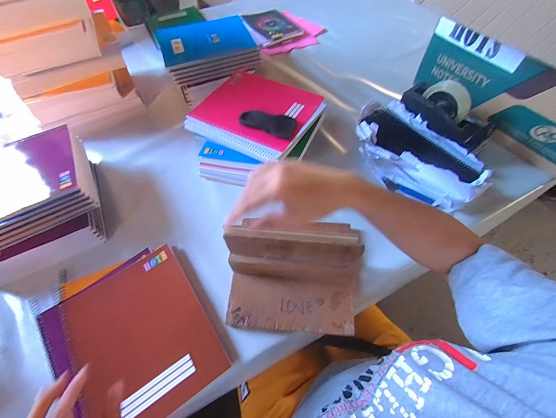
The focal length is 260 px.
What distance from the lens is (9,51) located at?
536mm

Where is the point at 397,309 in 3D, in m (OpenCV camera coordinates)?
(0.530, 0.443, 1.151)

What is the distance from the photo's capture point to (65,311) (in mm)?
434

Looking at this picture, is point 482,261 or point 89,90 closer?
point 482,261

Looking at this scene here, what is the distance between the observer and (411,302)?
1.12 metres

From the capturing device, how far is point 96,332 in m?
0.42

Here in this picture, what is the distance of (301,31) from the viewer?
888 mm

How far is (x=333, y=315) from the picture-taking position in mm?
421

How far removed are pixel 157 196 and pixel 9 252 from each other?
0.872ft

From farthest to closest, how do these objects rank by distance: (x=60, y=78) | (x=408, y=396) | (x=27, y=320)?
(x=60, y=78)
(x=27, y=320)
(x=408, y=396)

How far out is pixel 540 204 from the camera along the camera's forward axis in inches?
55.18

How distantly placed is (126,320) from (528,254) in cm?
176.3

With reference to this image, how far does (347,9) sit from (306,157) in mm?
659

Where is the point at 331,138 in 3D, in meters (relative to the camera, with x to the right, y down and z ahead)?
(0.132, -0.176, 0.647)

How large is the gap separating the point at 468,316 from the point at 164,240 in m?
0.49

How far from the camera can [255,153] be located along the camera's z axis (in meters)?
0.52

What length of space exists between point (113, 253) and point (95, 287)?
0.07m

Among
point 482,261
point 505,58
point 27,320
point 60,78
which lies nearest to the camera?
point 482,261

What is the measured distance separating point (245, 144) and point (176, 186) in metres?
0.20

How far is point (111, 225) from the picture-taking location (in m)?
0.55

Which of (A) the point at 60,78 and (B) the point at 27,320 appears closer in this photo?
(B) the point at 27,320

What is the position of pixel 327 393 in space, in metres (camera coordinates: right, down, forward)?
(0.082, 0.306, 0.430)
